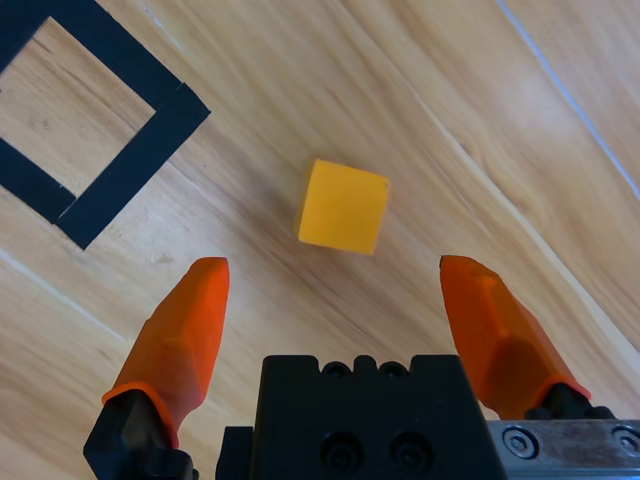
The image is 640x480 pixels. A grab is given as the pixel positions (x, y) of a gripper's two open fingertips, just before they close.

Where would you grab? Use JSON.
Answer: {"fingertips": [[278, 190], [385, 213]]}

